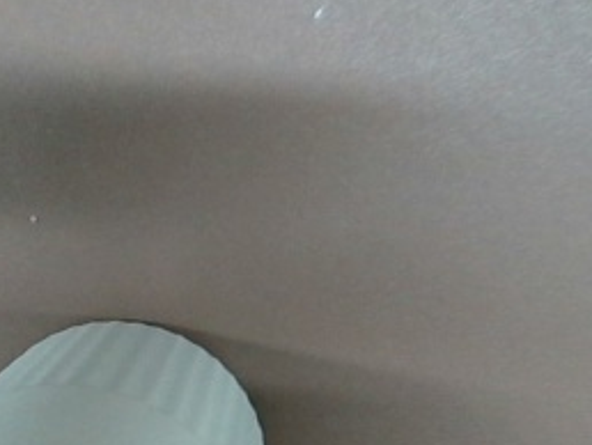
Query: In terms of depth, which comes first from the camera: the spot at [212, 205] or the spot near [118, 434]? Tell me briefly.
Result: The spot near [118, 434], it seems.
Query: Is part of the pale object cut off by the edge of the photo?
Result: Yes, it is cut off.
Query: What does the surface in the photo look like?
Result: It is a plain, smooth-looking greyish-brown surface with some shadows across it.
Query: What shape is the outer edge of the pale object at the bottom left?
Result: Curved, like part of a circle
